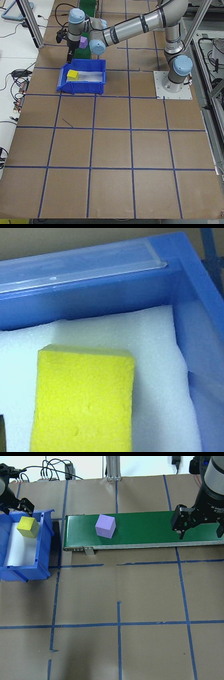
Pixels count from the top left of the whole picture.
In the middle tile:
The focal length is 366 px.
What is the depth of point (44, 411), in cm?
21.5
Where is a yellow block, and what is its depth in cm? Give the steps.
Location: (84, 401)
Endpoints: (35, 399), (131, 407)
Apparent size = sqrt((131 - 35)**2 + (407 - 399)**2) = 96 px
Physical size ~ 5.7 cm
Distance = focal length * physical size / apparent size = 366 * 5.7 / 96 = 21.7 cm
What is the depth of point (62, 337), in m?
0.280
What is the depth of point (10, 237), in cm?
32.4
